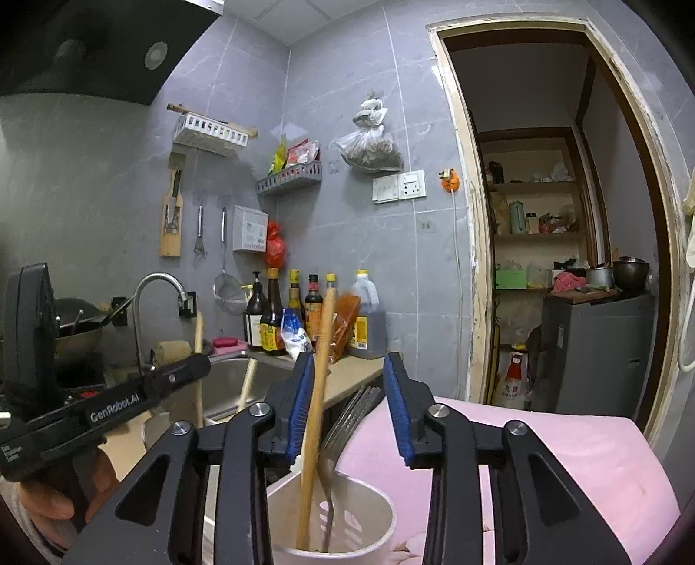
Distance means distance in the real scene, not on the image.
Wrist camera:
distance from pixel (431, 88) to pixel (247, 170) is roughly 75 cm
Along the camera's viewing axis, pixel (247, 170) is 93 cm out.
Comparing pixel (533, 181) and pixel (438, 162), the more distant object is pixel (533, 181).
